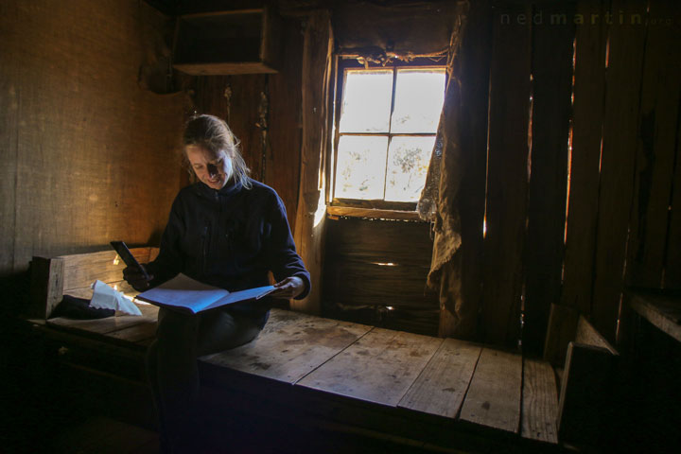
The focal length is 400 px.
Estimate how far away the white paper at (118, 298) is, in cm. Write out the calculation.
Opposite edges: (90, 302), (142, 312)
Real size ≈ 34.5 cm
Size in the image = √((142 − 90)² + (312 − 302)²) = 53 px
Depth = focal length × real size ÷ size in the image = 400 × 34.5 ÷ 53 = 260.4 cm
